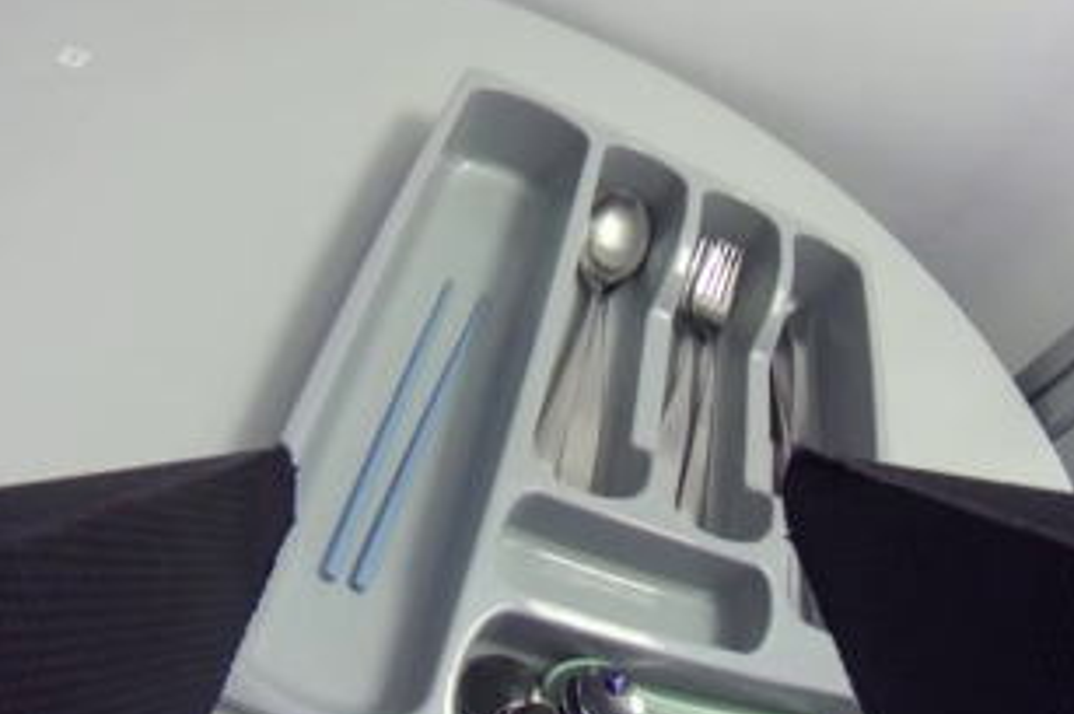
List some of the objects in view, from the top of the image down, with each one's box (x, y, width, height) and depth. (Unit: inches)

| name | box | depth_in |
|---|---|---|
| metal spoon | [535, 189, 116, 301] | 18.5 |
| metal fork | [661, 238, 81, 287] | 18.7 |

